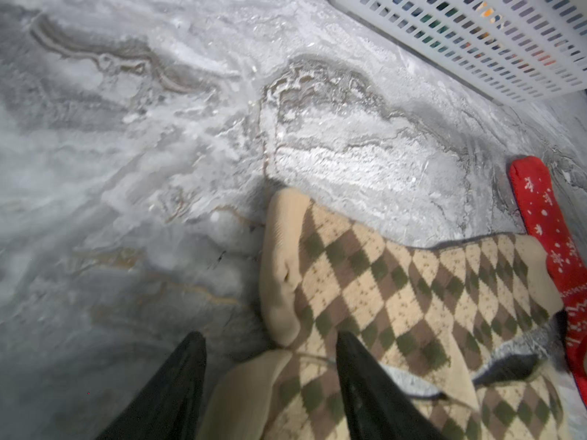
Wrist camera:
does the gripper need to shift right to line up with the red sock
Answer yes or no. yes
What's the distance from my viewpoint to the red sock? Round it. Roughly 27 centimeters from the viewpoint.
